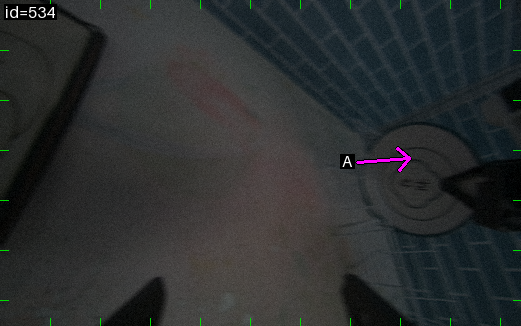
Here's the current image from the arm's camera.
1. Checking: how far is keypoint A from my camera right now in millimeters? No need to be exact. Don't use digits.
Three hundred eighteen millimetres
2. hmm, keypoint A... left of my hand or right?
Right
